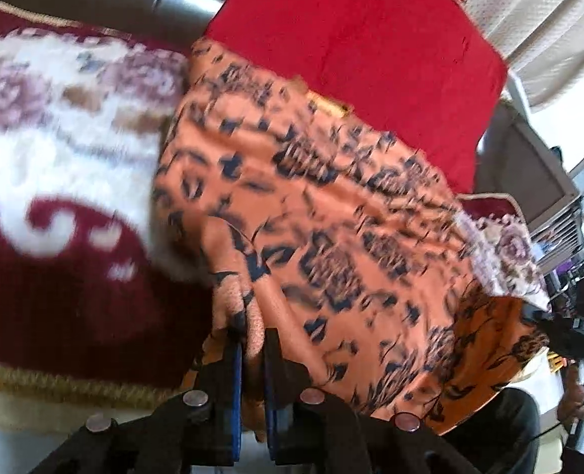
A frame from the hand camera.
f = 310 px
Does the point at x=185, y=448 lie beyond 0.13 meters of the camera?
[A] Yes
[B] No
[B]
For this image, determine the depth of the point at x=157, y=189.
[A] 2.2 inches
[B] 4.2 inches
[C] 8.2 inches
[C]
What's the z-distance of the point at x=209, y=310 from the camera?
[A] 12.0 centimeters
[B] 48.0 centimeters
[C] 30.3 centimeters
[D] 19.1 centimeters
[D]
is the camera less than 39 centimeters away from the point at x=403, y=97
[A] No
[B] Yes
[A]
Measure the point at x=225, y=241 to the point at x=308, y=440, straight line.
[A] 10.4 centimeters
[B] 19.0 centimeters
[A]
